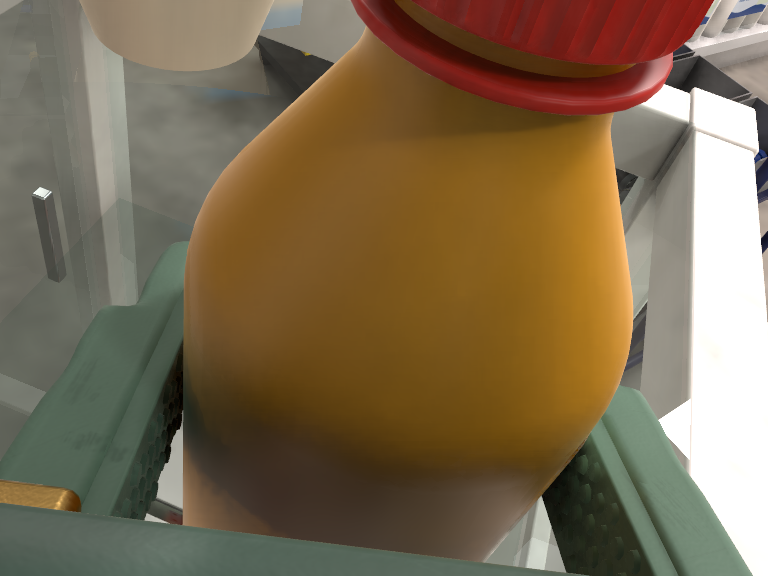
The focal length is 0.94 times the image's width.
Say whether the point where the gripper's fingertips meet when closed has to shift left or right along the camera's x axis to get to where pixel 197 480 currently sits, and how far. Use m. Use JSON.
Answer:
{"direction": "left", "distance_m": 0.027}

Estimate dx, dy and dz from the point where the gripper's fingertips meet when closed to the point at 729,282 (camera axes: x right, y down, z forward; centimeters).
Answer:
(15.9, -0.8, 17.2)

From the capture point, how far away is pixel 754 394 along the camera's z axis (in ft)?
0.93

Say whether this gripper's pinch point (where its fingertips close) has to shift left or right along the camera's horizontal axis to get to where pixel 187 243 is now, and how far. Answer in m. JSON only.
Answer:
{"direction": "left", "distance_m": 0.035}

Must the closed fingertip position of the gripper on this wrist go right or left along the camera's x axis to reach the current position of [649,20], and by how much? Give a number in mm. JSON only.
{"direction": "right", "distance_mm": 24}

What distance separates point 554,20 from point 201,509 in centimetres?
9.6

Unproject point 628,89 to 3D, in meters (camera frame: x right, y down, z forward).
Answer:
(0.022, -0.018, 0.065)

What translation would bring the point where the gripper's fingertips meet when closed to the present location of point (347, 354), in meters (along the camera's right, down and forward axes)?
(-0.001, 0.001, -0.075)

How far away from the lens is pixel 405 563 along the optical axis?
0.211 feet

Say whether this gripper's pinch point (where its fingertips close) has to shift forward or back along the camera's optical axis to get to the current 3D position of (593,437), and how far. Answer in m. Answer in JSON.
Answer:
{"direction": "back", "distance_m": 0.041}

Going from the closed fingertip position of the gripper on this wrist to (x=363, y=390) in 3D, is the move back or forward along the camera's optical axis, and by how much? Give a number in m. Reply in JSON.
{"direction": "back", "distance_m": 0.075}

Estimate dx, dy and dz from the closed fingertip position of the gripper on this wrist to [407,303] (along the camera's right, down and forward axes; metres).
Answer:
(0.006, -0.004, -0.078)

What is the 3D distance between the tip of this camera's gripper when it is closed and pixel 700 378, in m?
0.18

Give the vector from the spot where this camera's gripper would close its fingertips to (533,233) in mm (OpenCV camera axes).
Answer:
(18, -11, -79)

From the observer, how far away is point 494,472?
84 millimetres

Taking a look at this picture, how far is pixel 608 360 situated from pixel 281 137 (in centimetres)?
4.8

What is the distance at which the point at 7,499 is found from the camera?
0.07 metres

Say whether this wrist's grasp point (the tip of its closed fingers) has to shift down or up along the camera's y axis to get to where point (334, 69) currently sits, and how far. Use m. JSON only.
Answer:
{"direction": "up", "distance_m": 0.031}

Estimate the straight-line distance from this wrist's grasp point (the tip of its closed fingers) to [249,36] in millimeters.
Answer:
238

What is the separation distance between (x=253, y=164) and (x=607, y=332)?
0.155ft
